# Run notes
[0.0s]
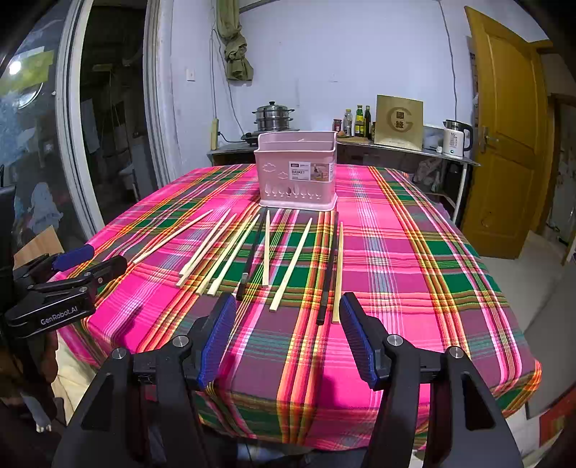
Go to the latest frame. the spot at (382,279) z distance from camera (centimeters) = 23.4
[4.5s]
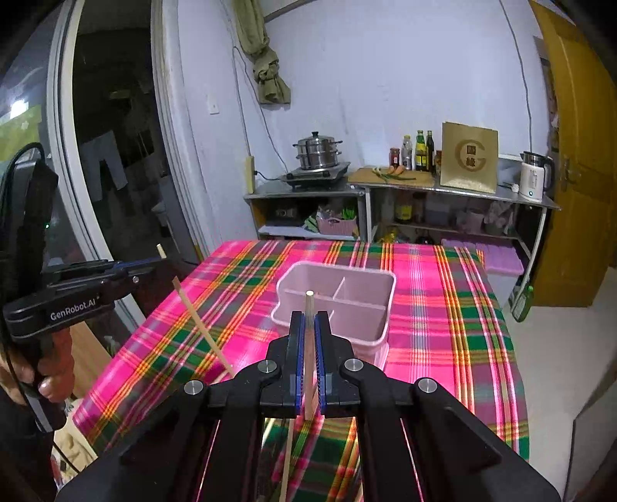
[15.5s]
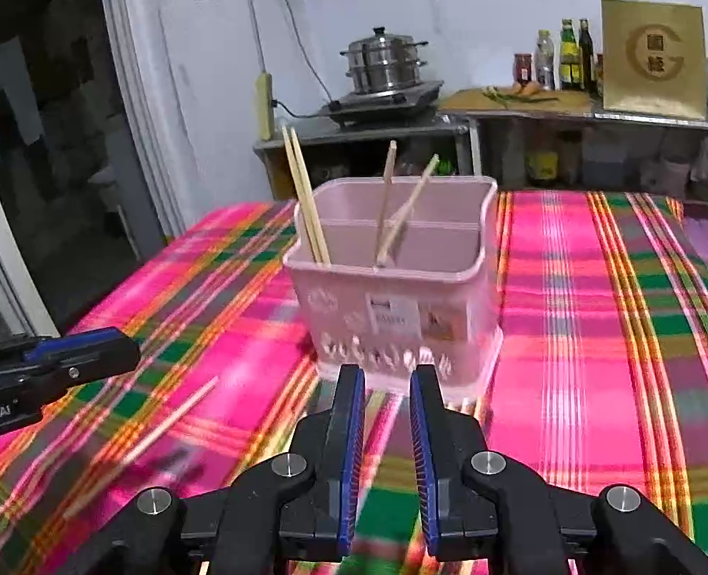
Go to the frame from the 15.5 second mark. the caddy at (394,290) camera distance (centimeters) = 28.6
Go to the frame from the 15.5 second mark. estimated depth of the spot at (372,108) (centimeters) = 124.6
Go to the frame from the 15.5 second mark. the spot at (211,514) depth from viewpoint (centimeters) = 7.2
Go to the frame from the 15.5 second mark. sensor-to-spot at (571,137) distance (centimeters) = 129.6
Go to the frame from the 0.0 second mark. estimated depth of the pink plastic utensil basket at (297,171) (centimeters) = 37.4
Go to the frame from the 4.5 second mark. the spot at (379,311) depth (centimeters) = 27.0
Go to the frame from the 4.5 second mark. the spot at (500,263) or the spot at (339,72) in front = spot at (500,263)
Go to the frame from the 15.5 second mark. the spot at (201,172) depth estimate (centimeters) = 128.1
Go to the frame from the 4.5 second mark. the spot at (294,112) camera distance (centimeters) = 146.2
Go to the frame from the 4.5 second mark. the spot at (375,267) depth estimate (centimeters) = 54.9
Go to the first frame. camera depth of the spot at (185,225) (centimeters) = 38.0
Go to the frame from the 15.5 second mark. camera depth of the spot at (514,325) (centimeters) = 37.5
